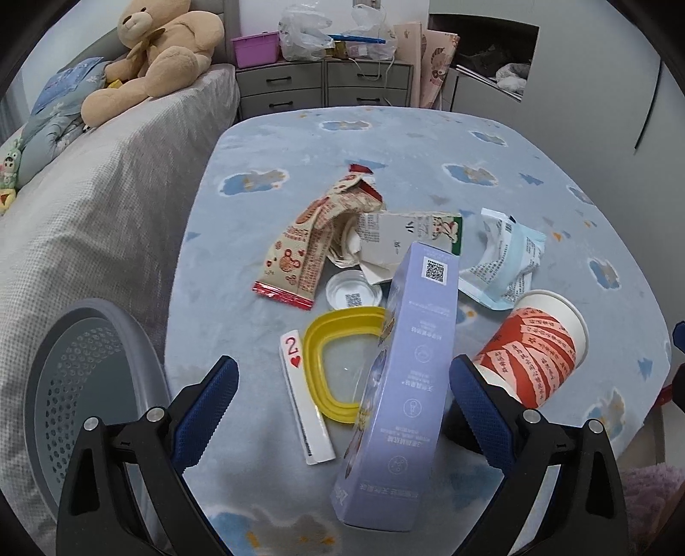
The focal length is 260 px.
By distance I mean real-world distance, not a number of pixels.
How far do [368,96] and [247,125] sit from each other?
3.629 ft

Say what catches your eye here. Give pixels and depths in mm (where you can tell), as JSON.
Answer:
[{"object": "purple box", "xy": [403, 385], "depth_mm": 105}, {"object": "table", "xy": [265, 437], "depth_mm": 139}, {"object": "bin", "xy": [81, 394]}, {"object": "bed", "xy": [85, 213]}]

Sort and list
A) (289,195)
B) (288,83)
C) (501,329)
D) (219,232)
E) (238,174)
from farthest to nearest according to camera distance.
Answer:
(288,83), (238,174), (289,195), (219,232), (501,329)

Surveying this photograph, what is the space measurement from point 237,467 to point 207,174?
348 mm

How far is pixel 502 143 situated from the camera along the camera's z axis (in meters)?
0.424

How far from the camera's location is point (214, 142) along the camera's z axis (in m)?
0.810

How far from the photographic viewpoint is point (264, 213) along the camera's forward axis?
0.846ft

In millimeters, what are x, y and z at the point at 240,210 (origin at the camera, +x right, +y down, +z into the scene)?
(-109, -73, 262)

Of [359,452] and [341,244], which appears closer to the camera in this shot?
[359,452]

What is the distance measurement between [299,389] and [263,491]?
0.074 meters

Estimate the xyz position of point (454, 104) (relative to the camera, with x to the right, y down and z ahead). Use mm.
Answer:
(602, -955, 1111)

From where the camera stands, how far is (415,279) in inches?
5.30

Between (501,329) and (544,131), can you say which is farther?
(544,131)

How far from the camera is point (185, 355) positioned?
168mm

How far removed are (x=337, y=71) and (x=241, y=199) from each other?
1.269 meters

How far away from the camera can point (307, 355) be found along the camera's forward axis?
0.513 ft

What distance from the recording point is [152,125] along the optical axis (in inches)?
17.21

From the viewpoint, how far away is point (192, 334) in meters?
0.178
